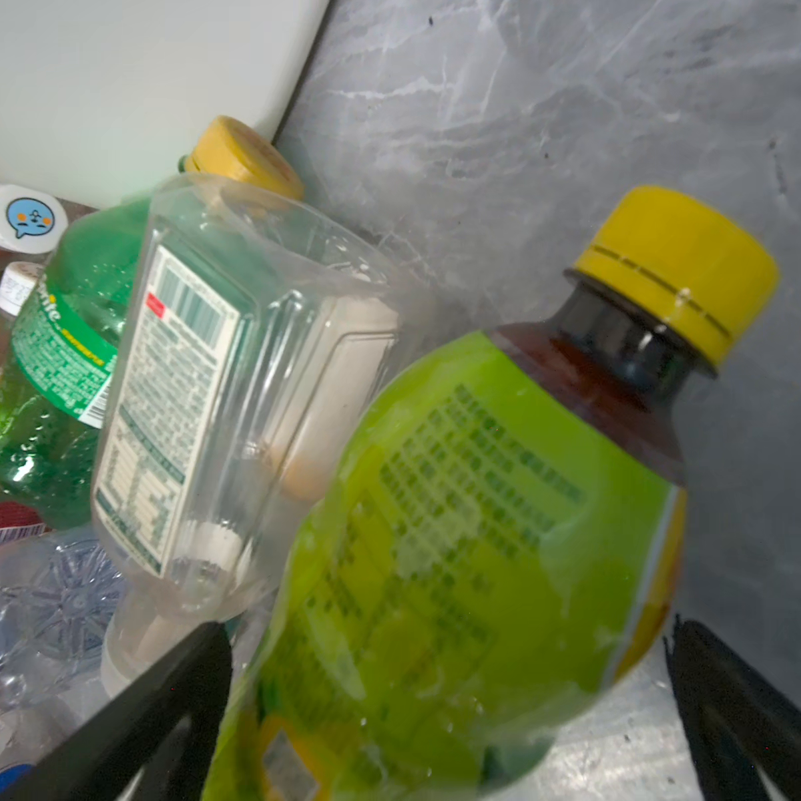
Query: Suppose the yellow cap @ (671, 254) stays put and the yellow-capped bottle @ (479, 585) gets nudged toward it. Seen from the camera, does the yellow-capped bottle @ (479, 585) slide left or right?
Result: right
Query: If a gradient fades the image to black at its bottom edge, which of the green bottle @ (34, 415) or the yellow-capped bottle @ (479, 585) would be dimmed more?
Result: the yellow-capped bottle
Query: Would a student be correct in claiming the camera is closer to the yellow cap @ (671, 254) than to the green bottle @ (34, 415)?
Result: yes
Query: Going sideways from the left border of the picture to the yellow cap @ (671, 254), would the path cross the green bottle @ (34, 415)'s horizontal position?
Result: yes
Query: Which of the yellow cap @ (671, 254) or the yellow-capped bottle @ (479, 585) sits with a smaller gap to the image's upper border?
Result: the yellow cap
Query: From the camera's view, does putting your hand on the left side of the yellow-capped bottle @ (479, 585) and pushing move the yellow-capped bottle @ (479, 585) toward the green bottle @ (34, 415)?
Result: no
